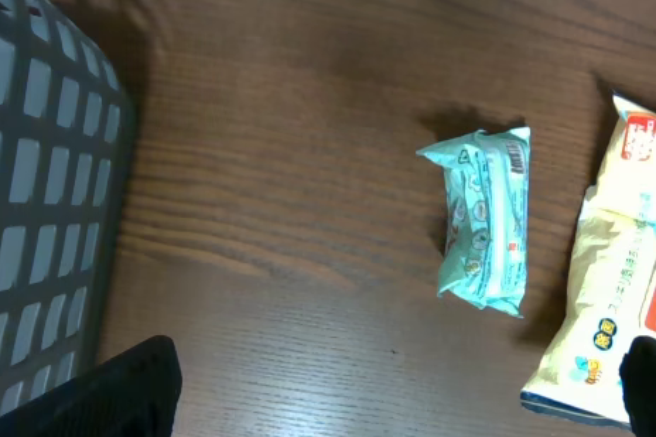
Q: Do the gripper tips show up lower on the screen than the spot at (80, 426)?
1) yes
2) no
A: 2
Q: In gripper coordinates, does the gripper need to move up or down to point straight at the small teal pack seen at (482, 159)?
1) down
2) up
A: 1
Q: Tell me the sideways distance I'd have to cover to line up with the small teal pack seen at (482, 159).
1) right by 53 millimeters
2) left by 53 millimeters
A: 1
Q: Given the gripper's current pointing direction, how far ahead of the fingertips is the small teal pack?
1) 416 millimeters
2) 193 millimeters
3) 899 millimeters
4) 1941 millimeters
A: 2
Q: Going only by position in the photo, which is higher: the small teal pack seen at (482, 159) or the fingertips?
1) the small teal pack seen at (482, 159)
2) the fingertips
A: 1
